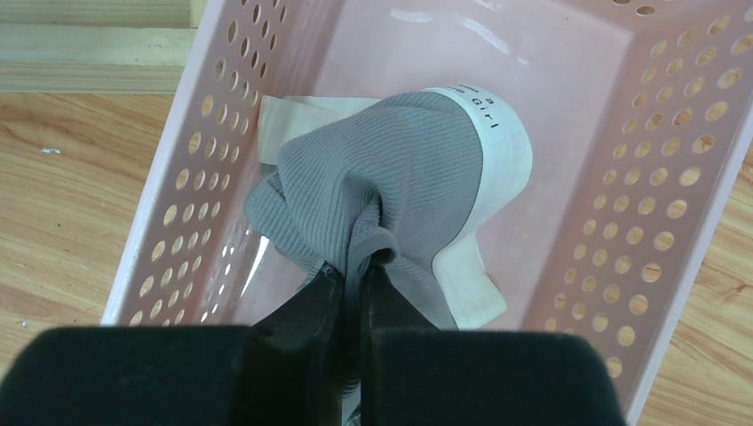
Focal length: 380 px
Prompt: 20 cm forward along the gripper axis — would that still leave it short of the pink basket seen at (621, 74)?
Response: No

Prompt: quick check: the pink basket seen at (621, 74) left or right of the tool tip
Response: Right

